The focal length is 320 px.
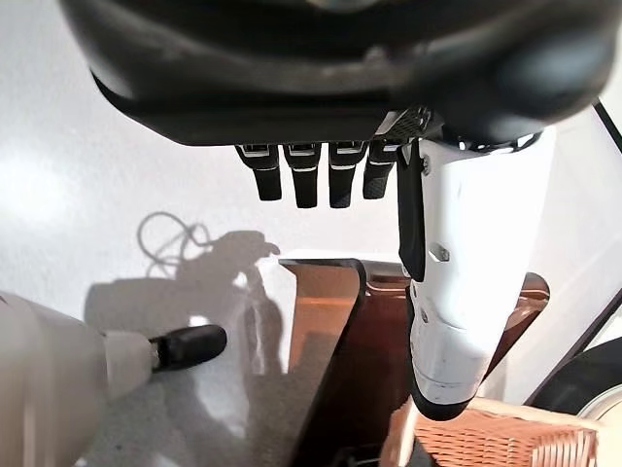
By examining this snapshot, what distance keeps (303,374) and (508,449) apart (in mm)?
346

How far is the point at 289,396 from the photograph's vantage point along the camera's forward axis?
555 millimetres

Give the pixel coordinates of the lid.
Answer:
(339, 331)

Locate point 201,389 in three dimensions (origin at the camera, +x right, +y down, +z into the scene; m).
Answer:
(-0.192, 0.263, 0.516)

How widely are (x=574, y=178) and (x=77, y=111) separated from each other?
142.7cm

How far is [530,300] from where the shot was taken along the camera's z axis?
15.23 inches

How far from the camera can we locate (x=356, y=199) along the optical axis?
2.312 feet

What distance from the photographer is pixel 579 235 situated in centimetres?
102.4

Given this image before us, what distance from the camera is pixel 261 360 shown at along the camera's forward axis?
556 millimetres

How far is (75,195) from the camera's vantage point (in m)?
0.53

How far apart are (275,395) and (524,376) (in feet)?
2.14

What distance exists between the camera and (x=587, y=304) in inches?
37.50

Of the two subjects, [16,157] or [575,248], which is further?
[575,248]

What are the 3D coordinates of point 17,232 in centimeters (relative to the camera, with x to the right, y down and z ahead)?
(-47.7, 0.4, 49.6)

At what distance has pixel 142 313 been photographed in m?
0.52

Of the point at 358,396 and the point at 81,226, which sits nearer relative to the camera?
the point at 358,396

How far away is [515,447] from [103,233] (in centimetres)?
63.4

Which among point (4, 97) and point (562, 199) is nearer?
point (4, 97)
